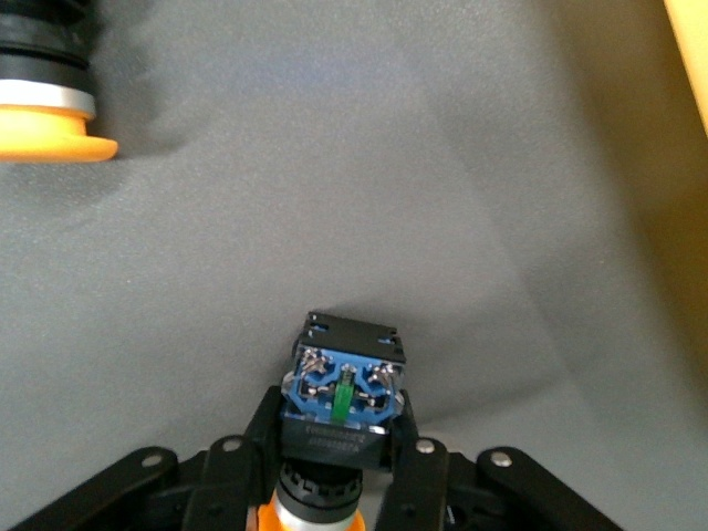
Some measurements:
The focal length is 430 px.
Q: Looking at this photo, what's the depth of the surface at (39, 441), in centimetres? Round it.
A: 16 centimetres
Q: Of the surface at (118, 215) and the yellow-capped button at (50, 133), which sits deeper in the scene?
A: the surface at (118, 215)
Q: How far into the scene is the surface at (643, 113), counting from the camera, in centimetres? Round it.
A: 14 centimetres
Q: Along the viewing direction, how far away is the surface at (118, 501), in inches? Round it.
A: 4 inches
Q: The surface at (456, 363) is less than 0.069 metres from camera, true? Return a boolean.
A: false
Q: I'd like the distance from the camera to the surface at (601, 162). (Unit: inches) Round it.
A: 6 inches
